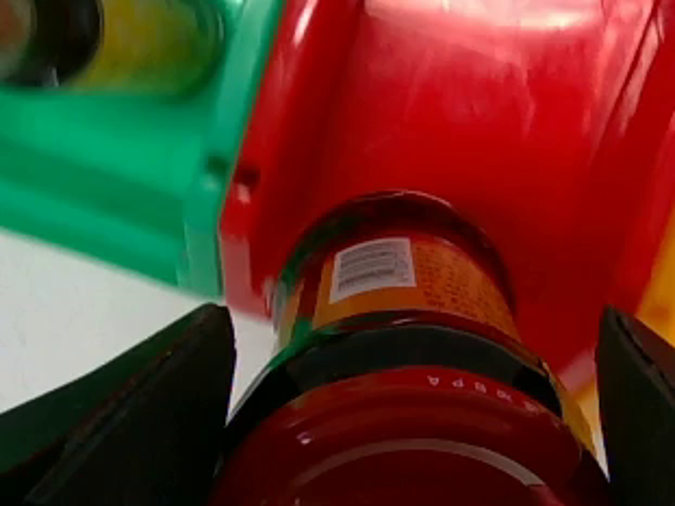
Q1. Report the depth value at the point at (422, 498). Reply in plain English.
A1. Close to 11.4 centimetres.

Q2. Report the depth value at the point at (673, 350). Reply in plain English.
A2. Close to 11.3 centimetres.

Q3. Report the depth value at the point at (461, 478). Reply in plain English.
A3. Close to 11.3 centimetres.

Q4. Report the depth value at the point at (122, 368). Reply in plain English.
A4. Close to 11.4 centimetres.

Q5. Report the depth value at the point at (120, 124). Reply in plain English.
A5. Close to 32.3 centimetres.

